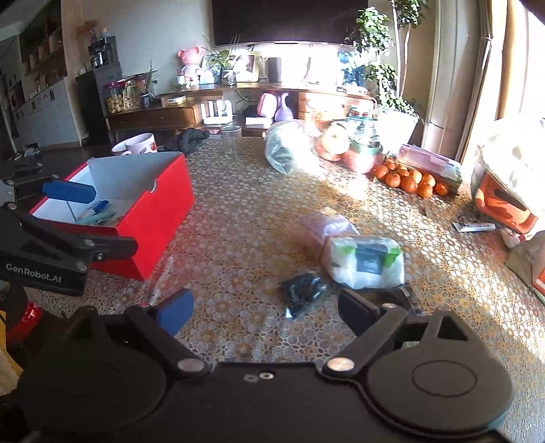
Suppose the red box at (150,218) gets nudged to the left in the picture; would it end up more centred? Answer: No
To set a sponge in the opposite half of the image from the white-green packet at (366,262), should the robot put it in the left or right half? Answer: Left
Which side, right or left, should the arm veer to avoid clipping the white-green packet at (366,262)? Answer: Left
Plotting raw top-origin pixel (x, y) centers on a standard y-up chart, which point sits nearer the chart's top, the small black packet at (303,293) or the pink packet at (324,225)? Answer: The small black packet
